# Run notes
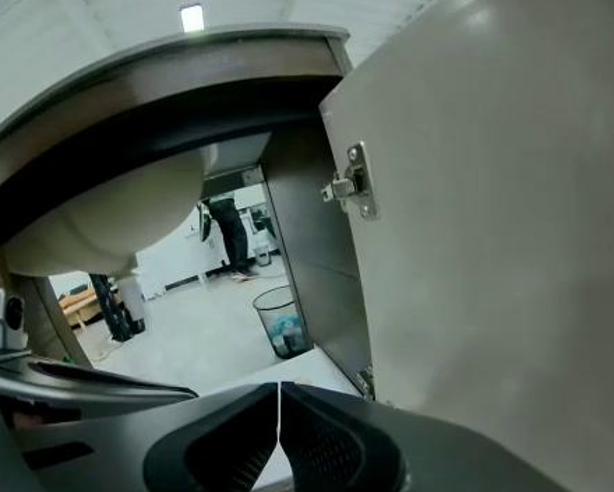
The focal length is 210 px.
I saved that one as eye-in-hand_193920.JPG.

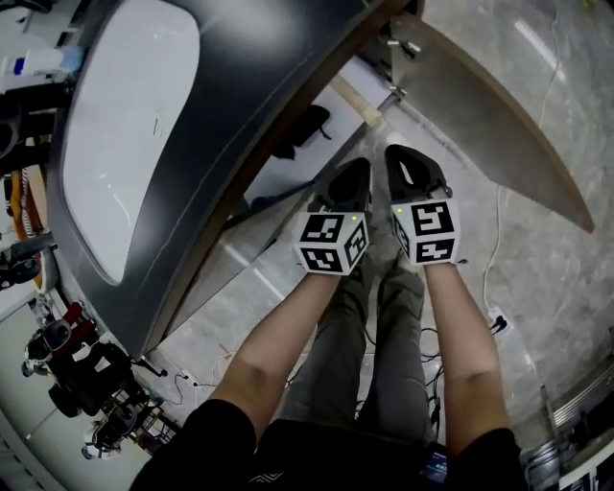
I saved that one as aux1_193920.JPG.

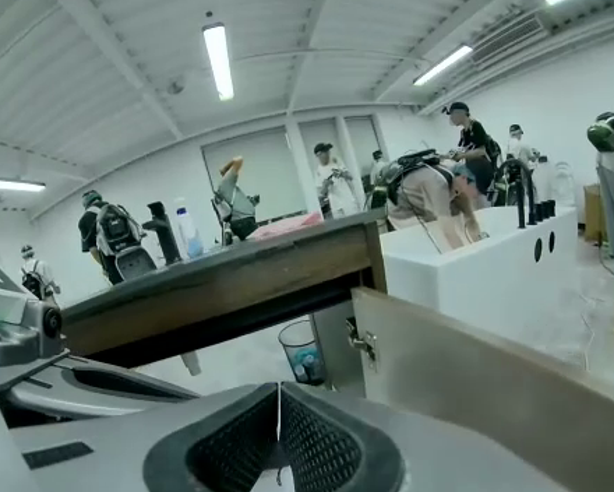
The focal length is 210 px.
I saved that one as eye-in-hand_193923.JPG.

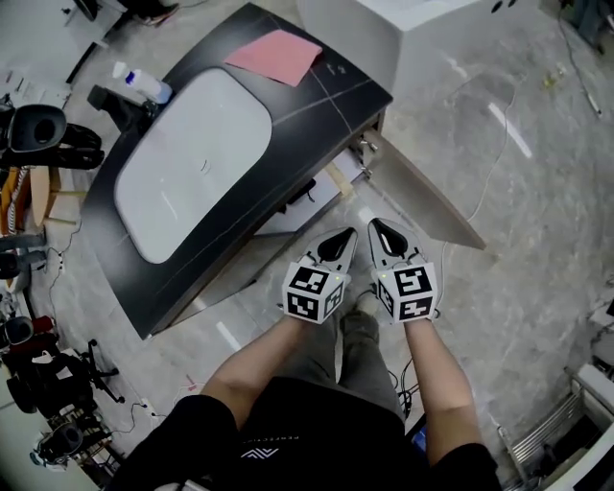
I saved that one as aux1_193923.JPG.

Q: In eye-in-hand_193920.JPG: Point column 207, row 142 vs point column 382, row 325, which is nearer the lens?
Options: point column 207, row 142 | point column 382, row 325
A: point column 207, row 142
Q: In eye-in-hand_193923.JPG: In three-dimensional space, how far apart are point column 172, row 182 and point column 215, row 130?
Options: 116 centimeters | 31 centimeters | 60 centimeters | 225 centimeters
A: 116 centimeters
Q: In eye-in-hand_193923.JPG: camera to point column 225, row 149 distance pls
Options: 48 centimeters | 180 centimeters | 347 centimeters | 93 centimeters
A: 347 centimeters
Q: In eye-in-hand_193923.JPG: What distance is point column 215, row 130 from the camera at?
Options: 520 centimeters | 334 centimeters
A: 334 centimeters
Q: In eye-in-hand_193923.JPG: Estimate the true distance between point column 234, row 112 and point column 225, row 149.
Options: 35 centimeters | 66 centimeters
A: 66 centimeters
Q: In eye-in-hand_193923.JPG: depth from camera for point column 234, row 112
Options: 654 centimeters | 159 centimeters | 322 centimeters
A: 322 centimeters
